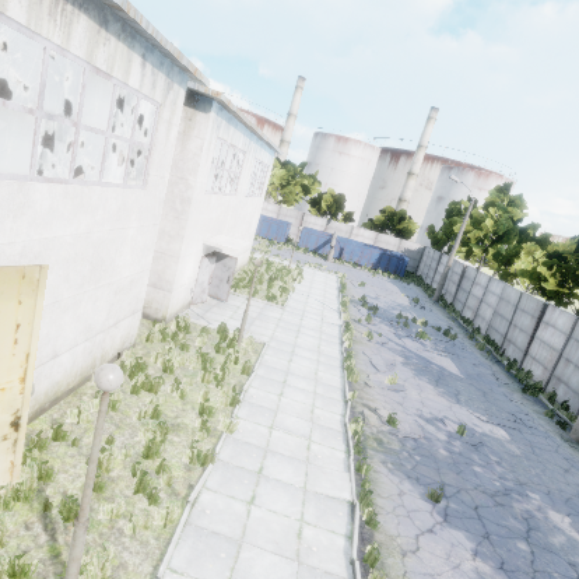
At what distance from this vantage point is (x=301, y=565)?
7383mm

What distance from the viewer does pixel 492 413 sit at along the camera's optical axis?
1697 centimetres

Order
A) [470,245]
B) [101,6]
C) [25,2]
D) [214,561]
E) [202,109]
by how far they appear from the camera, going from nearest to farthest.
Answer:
[25,2] → [214,561] → [101,6] → [202,109] → [470,245]

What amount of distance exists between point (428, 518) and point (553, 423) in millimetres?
10873

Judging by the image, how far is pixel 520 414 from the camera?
1770 cm

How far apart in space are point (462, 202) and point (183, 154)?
45.6 m

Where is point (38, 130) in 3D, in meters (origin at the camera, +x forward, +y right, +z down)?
(6.82, -3.95, -2.49)

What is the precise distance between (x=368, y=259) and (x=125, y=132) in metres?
38.8

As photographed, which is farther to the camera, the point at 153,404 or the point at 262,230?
the point at 262,230

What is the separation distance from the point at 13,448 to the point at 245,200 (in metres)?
19.7

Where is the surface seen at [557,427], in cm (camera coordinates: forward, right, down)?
(1759, 1003, 523)

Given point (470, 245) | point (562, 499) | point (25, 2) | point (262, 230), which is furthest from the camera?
point (262, 230)

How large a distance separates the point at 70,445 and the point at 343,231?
49347 mm

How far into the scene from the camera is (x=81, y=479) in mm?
7721

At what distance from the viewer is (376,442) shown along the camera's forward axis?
12286 mm

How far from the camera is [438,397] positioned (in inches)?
670

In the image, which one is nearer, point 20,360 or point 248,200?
point 20,360

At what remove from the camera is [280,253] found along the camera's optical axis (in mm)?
42286

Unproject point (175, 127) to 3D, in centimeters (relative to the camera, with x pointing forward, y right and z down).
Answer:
(1211, -314, -438)

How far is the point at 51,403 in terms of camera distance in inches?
369

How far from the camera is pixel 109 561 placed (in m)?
5.88

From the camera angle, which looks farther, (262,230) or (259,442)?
(262,230)

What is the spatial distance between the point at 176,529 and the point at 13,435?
118 inches
